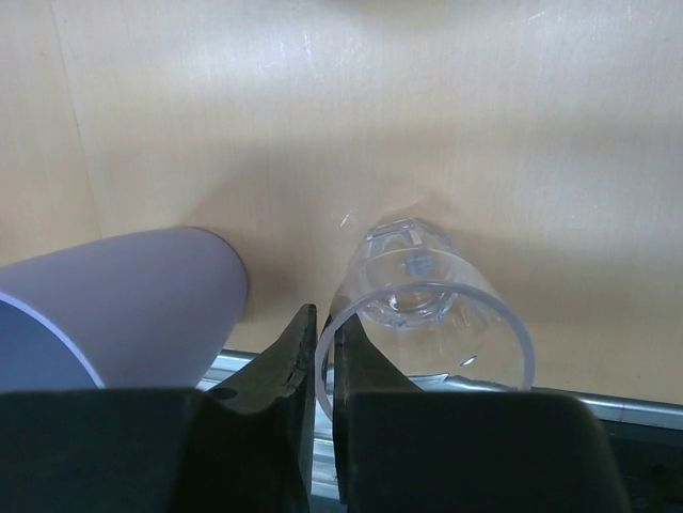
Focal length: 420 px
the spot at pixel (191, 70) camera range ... 7.2 inches
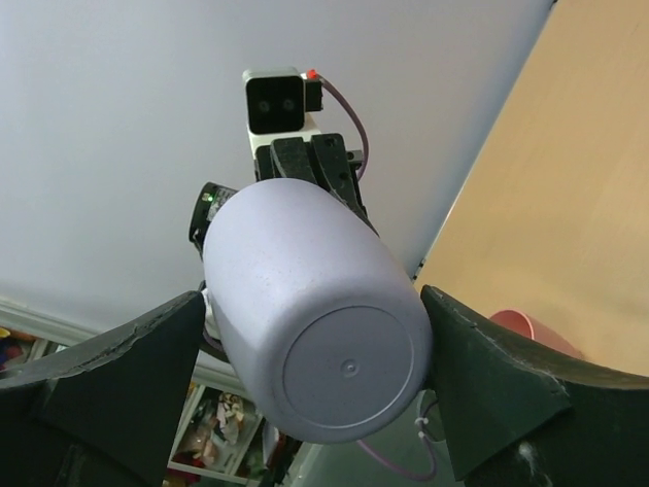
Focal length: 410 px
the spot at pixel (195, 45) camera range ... 26.4 inches
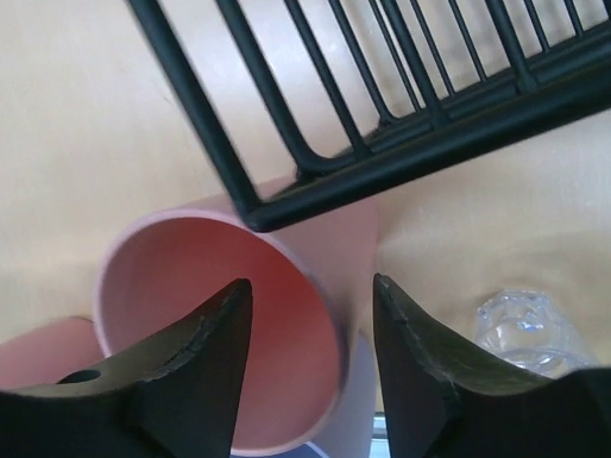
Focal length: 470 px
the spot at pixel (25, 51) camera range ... 11.3 inches
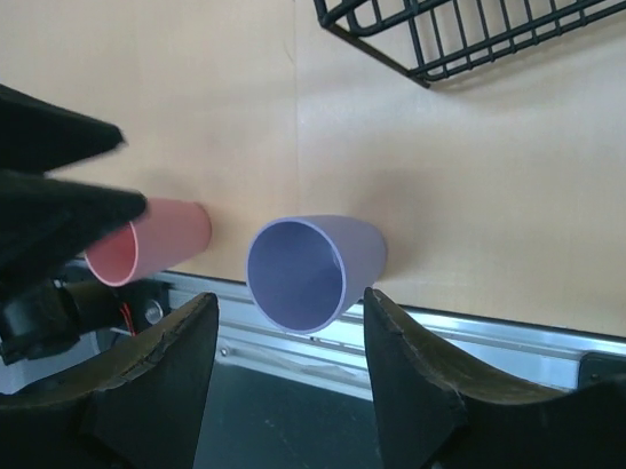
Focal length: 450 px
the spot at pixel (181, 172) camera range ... 18.9 inches
